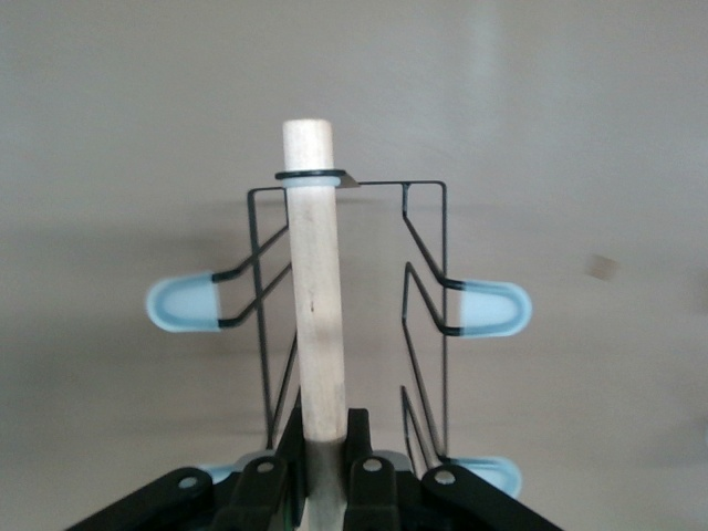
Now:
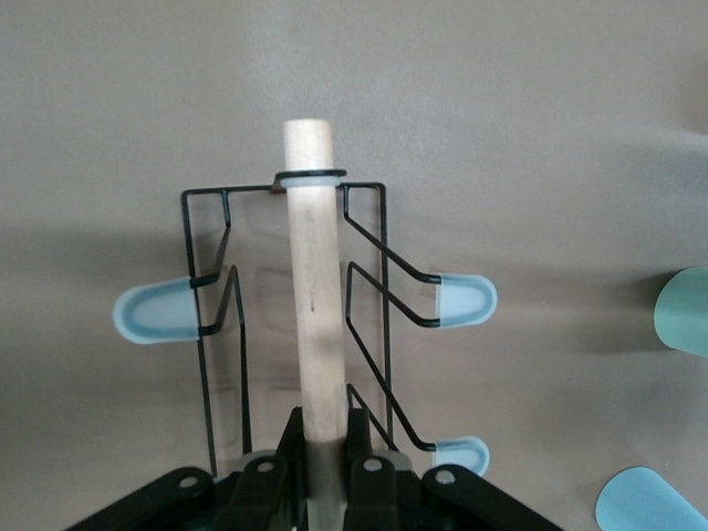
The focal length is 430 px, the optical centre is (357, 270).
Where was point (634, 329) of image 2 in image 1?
out of view
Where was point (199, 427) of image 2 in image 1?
[438, 364]
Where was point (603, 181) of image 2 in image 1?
out of view
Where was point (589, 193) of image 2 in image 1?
out of view
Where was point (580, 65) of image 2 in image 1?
out of view
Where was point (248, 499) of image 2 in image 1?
on the gripper
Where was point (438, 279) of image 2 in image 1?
moved
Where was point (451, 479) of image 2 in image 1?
on the gripper
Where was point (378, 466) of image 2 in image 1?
on the gripper
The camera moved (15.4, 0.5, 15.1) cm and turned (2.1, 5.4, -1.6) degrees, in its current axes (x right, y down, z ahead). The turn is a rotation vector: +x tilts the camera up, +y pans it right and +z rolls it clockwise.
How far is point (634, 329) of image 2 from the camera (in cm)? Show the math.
Same point in image 1: out of view, so can't triangulate
Estimated depth ≈ 37.3 cm
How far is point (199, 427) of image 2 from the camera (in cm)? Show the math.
Same point in image 1: (438, 364)
Lens distortion: small
With the camera's turn undone = (438, 364) rotated by (-2.1, -5.4, 1.6) degrees = (394, 381)
Parallax in x = 394 - 199 = 195 px
Pixels from centre = 394 - 357 = 37 px
Depth = (focal length · move right - pixels from centre · move ahead) / parallax = (430 · 15.4 - 37 · 15.1) / 195 = (6622 - 558.7) / 195 = 6063.3 / 195 = 31.1 cm
